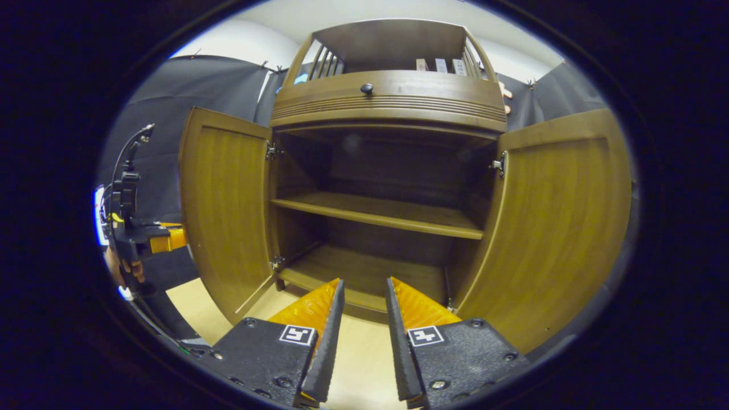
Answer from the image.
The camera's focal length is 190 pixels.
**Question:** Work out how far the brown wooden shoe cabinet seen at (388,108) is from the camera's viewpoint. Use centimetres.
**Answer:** About 29.7 cm.

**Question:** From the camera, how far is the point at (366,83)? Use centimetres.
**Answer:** Around 29.7 cm.

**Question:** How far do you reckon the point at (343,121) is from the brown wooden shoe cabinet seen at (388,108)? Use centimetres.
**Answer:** They're about 9.9 cm apart.

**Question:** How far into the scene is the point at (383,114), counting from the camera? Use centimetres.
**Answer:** 30.3 cm or so.

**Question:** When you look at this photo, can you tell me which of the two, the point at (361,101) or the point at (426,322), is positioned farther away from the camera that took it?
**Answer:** Probably the point at (361,101).

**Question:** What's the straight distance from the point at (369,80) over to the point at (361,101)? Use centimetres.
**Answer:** Straight line: 6.3 cm.

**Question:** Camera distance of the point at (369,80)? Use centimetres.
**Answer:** The depth is 29.2 cm.

